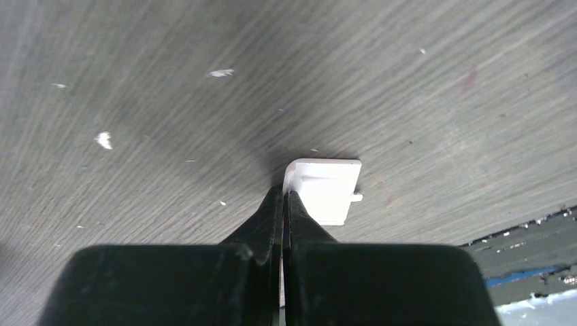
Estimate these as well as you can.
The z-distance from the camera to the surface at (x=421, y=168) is 14 centimeters.
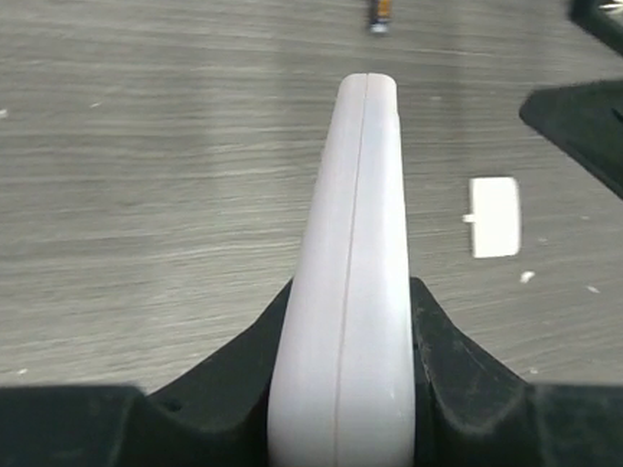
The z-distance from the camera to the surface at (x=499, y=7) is 38 centimeters.
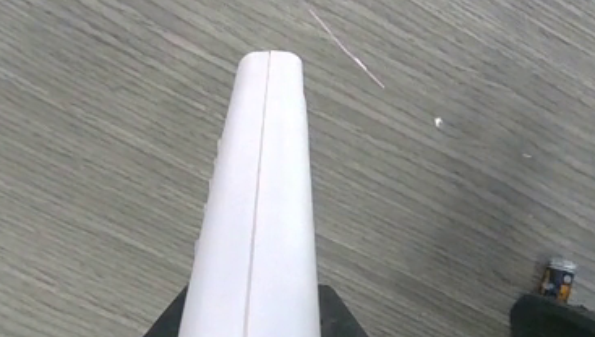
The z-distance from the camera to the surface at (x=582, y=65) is 27 centimeters.
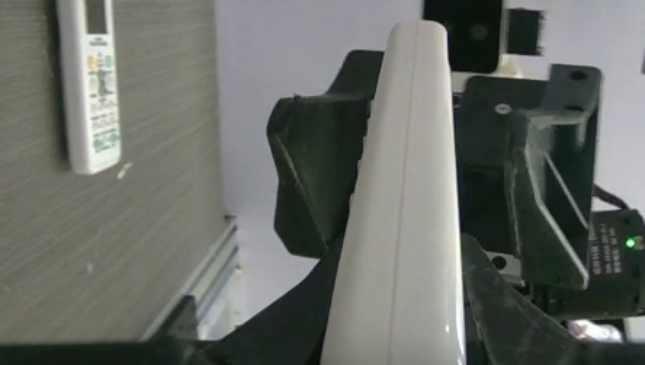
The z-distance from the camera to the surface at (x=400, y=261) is 8 centimeters.
